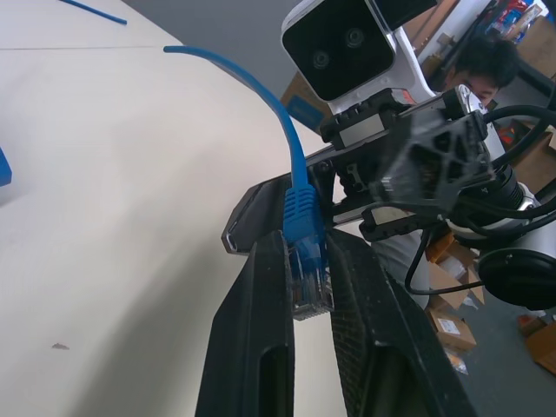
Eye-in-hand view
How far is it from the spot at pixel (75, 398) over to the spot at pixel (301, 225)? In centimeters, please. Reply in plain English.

As the crow flies, the spot at pixel (75, 398) to the spot at pixel (301, 225) is 12.8cm.

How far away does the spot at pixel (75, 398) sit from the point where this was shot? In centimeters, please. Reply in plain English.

Relative to the camera, the spot at pixel (75, 398) sits at a depth of 14.3cm.

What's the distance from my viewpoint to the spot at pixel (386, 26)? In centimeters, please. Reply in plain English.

Looking through the camera, the spot at pixel (386, 26) is about 15.0cm away.

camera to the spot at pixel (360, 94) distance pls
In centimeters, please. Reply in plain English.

The spot at pixel (360, 94) lies at roughly 16.5cm from the camera.

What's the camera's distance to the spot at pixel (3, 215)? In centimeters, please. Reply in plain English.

Relative to the camera, the spot at pixel (3, 215) sits at a depth of 18.1cm.

